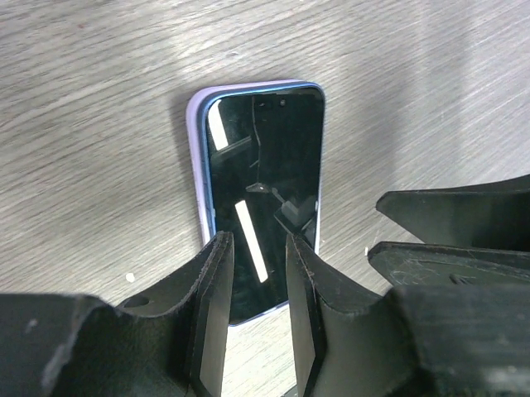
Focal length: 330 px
Robot, how far are your fingertips from the phone at 254,134? No need to be exact. 51 mm.
